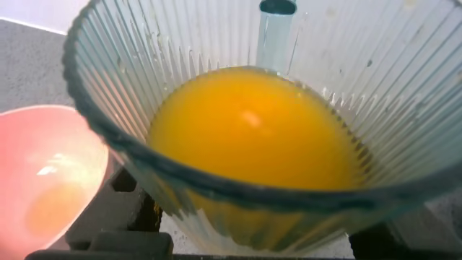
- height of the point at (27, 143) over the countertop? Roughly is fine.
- 4 centimeters
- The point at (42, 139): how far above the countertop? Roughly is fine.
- 5 centimeters
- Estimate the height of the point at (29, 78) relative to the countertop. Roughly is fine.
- 0 centimeters
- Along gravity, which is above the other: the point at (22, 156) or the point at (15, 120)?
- the point at (15, 120)
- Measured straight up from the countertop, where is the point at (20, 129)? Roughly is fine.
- 6 centimeters
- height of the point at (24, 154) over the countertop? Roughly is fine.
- 4 centimeters
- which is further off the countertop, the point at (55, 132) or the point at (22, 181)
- the point at (55, 132)
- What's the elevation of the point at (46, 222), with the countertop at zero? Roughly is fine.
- 0 centimeters
